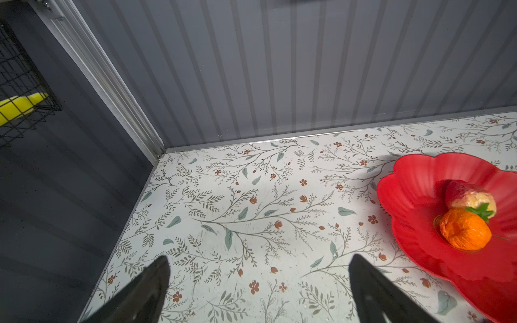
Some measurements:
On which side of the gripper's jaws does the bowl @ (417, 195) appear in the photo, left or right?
right
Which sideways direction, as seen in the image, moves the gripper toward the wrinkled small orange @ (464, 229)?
right
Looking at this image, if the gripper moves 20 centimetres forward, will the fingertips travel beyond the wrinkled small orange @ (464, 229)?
yes
